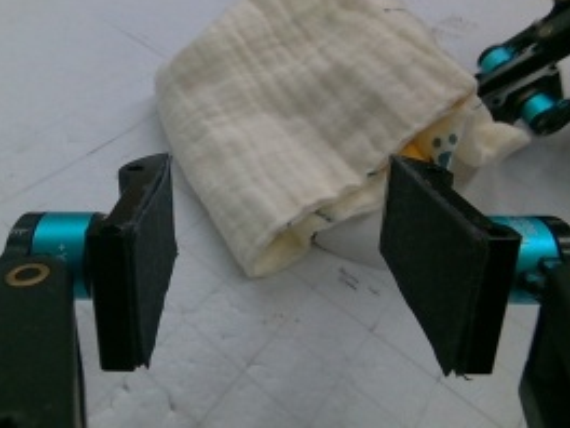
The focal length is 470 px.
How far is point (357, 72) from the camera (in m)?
0.172
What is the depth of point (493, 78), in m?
0.231
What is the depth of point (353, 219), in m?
0.166
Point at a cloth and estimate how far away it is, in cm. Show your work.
Position in the image: (314, 85)
Edges: (211, 215), (425, 30)
Apparent size = sqrt((425 - 211)^2 + (215 - 30)^2) = 283 px
Actual size ≈ 10.4 cm
Depth = focal length * actual size / apparent size = 470 * 10.4 / 283 = 17.3 cm
